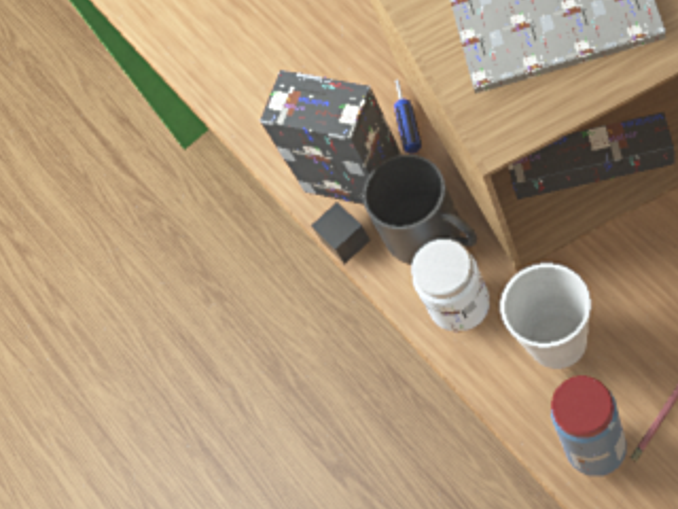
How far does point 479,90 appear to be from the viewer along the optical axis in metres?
1.279

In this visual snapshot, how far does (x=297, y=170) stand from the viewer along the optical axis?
1.505 meters

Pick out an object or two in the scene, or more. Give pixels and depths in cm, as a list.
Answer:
- block [340,232]: 147.9 cm
- book [554,11]: 128.4 cm
- jar [587,425]: 121.5 cm
- box [327,132]: 138.0 cm

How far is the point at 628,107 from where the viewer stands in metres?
1.490

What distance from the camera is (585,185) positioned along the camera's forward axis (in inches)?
57.69

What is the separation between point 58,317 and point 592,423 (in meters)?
1.398

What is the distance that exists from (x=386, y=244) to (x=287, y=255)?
868 mm

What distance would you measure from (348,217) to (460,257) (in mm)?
176

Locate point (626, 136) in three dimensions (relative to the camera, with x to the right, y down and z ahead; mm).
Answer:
(310, -127, 1431)

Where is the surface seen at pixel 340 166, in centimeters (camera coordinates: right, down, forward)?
(0.1, -9.6, 145.0)

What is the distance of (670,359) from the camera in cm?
137.0

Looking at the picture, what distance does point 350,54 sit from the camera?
1.625m

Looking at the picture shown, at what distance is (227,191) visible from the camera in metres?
2.415

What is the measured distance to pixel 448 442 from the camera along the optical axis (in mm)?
2120
